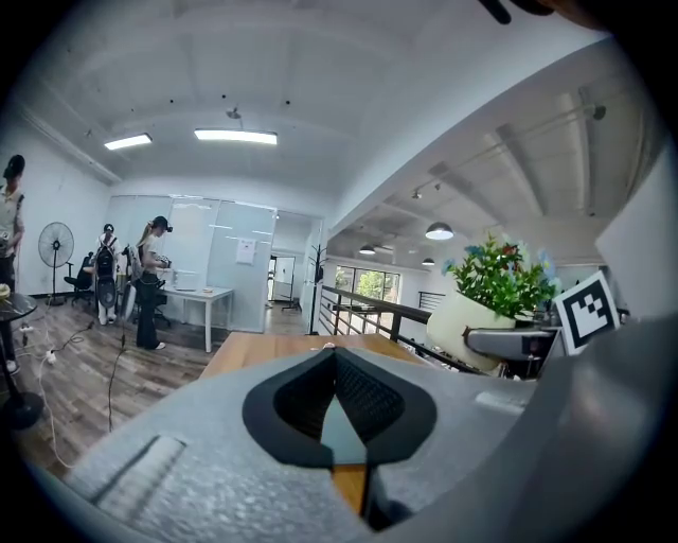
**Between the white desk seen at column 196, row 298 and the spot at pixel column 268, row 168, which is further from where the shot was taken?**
spot at pixel column 268, row 168

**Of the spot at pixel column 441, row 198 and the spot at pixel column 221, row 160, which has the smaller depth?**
spot at pixel column 221, row 160

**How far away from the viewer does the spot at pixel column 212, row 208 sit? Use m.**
2.51

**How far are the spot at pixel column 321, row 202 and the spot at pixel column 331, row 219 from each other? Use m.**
0.41

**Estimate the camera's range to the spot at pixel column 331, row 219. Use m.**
3.25

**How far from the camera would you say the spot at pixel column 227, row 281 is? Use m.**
2.63

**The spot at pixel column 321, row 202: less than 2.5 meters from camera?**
No.

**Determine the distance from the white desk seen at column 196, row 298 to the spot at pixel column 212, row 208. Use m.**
1.86

